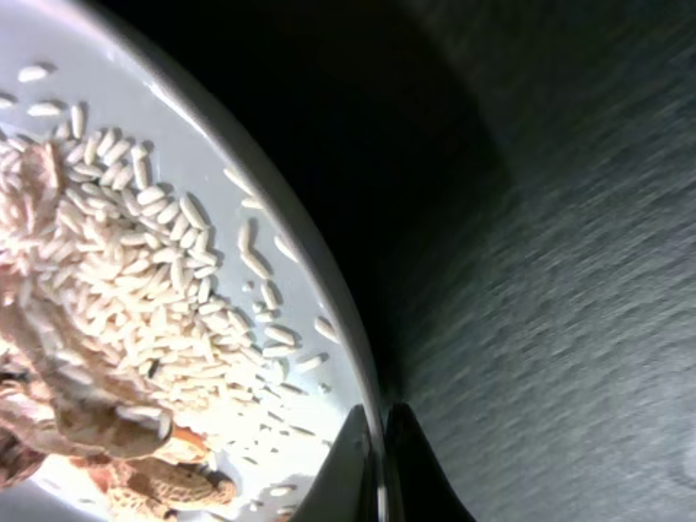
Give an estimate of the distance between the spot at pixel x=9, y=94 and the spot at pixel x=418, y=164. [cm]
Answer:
7.2
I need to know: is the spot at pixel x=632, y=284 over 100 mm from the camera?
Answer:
No
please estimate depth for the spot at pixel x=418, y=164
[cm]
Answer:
7.8
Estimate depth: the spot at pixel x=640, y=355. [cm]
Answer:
7.9
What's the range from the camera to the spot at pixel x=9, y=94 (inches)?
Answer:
3.4
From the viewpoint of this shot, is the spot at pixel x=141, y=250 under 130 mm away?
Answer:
Yes
